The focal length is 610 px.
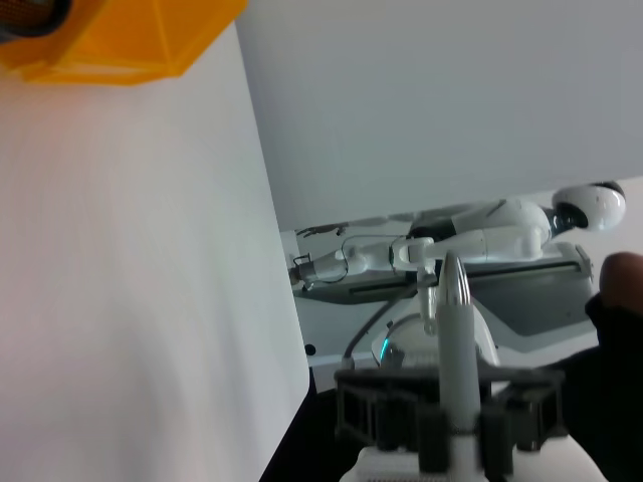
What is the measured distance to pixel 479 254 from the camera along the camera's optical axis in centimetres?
185.0

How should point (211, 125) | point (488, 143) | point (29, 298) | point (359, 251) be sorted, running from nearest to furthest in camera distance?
point (29, 298) < point (211, 125) < point (488, 143) < point (359, 251)

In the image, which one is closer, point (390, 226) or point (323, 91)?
point (323, 91)

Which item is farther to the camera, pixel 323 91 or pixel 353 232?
pixel 353 232

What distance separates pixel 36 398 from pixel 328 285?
184.1 centimetres

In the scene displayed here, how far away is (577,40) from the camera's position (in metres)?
0.681

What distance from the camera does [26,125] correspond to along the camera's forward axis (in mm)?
367

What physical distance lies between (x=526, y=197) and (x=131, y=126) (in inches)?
71.77

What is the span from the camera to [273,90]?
78.9 cm

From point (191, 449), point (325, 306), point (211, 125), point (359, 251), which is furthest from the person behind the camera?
point (325, 306)

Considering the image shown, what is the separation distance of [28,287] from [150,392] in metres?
0.137

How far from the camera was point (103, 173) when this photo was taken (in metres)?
0.434

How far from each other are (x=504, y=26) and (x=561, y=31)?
0.198 ft

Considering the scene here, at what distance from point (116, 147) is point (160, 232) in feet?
0.256

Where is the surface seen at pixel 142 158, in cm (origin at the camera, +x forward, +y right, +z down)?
(48.4, -13.6, -6.8)

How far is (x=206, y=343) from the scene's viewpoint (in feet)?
1.774

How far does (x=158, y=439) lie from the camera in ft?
1.475

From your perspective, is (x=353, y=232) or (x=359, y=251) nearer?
(x=359, y=251)

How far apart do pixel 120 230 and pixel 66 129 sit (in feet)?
0.259

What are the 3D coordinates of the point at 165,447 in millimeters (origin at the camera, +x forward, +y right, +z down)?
(457, -110, 151)

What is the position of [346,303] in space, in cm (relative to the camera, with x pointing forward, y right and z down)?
(215.6, 11.2, 21.3)

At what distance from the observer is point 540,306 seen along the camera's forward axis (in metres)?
1.945

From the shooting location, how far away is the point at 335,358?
222.3cm
